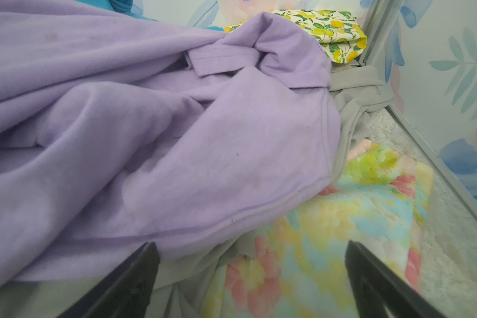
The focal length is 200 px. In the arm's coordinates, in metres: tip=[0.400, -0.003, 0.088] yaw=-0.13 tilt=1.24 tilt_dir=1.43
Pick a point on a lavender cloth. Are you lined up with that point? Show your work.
Lavender cloth: at (133, 148)
Spot straight below the gripper: (246, 284)
Offset right in the image ~ -0.063 m
Offset up in the image ~ 0.042 m
Image right, in the arm's axes = (cos(yaw), sin(yaw)) = (cos(-0.13), sin(-0.13)) = (0.992, -0.130)
Image up, in the arm's axes = (-sin(yaw), cos(yaw)) = (0.130, 0.992)
Move = offset right * image right + offset up * image up = -0.063 * (0.992, -0.130) + 0.042 * (0.130, 0.992) = (-0.057, 0.050) m
Target = tip + move = (0.400, -0.003) + (-0.057, 0.050) = (0.343, 0.047) m
Distance to move = sqrt((-0.057)**2 + 0.050**2) = 0.076 m
Lined up (within 0.02 m)? 0.076 >= 0.02, so no
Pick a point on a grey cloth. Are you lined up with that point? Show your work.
Grey cloth: at (353, 87)
Spot straight below the gripper: (246, 284)
Offset right in the image ~ 0.162 m
Offset up in the image ~ 0.237 m
Image right, in the arm's axes = (cos(yaw), sin(yaw)) = (cos(-0.13), sin(-0.13)) = (0.992, -0.130)
Image up, in the arm's axes = (-sin(yaw), cos(yaw)) = (0.130, 0.992)
Move = offset right * image right + offset up * image up = 0.162 * (0.992, -0.130) + 0.237 * (0.130, 0.992) = (0.192, 0.214) m
Target = tip + move = (0.400, -0.003) + (0.192, 0.214) = (0.592, 0.211) m
Distance to move = sqrt(0.192**2 + 0.214**2) = 0.288 m
Lined up (within 0.02 m)? 0.288 >= 0.02, so no
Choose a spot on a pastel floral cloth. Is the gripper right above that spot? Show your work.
Pastel floral cloth: at (371, 210)
Spot straight below the gripper: (246, 284)
Offset right in the image ~ 0.101 m
Offset up in the image ~ 0.044 m
Image right, in the arm's axes = (cos(yaw), sin(yaw)) = (cos(-0.13), sin(-0.13)) = (0.992, -0.130)
Image up, in the arm's axes = (-sin(yaw), cos(yaw)) = (0.130, 0.992)
Move = offset right * image right + offset up * image up = 0.101 * (0.992, -0.130) + 0.044 * (0.130, 0.992) = (0.106, 0.031) m
Target = tip + move = (0.400, -0.003) + (0.106, 0.031) = (0.506, 0.028) m
Distance to move = sqrt(0.106**2 + 0.031**2) = 0.110 m
Lined up (within 0.02 m)? 0.110 >= 0.02, so no
